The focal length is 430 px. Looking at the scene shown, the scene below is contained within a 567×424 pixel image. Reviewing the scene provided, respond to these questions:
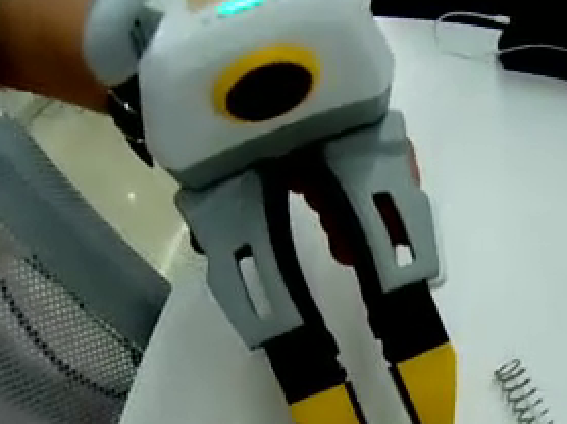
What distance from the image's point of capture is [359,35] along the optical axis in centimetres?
10.5

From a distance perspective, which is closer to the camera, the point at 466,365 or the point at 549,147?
the point at 466,365

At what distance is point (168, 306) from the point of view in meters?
0.266

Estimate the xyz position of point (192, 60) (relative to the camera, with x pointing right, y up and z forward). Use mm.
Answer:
(-23, 37, 99)

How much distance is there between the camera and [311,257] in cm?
26.8

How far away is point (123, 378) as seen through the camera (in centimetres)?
33.3

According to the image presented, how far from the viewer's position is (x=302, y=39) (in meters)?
0.100

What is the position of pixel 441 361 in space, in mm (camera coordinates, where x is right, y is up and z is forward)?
(50, -48, 125)

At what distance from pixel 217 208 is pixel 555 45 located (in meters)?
0.471

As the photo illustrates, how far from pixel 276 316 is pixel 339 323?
0.329 ft

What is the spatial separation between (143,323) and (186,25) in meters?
0.213

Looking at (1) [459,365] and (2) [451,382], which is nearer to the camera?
(2) [451,382]

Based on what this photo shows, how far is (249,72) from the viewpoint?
0.103 m

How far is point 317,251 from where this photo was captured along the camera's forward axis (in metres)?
0.271

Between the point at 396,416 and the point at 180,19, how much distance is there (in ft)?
0.612

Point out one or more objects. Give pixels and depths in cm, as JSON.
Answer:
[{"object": "spare spring", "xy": [525, 406], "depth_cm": 16.4}]

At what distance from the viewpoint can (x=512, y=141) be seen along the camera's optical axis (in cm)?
33.6

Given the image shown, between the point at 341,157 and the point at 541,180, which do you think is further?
the point at 541,180
